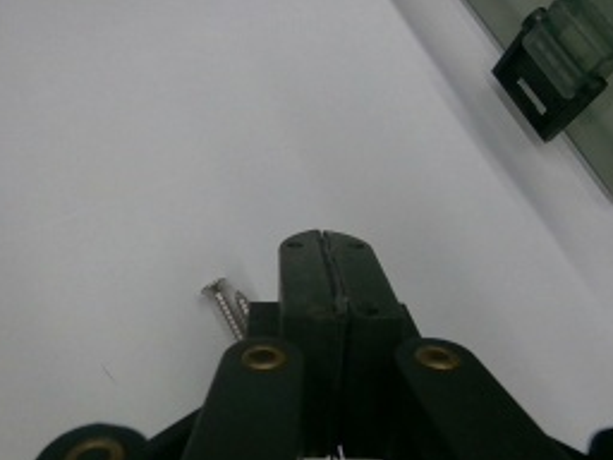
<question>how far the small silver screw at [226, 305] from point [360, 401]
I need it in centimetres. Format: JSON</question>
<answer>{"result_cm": 5.9}</answer>
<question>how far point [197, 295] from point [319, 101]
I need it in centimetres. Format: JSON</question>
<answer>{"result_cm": 6.9}</answer>
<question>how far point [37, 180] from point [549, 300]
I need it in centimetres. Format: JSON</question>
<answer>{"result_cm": 14.3}</answer>
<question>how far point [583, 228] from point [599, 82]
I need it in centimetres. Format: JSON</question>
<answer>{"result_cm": 4.0}</answer>
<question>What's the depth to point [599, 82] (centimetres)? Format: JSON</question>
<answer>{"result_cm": 13.0}</answer>
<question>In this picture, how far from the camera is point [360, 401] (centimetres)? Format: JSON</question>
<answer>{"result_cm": 7.9}</answer>
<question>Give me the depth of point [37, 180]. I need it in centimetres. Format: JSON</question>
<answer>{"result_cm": 14.2}</answer>
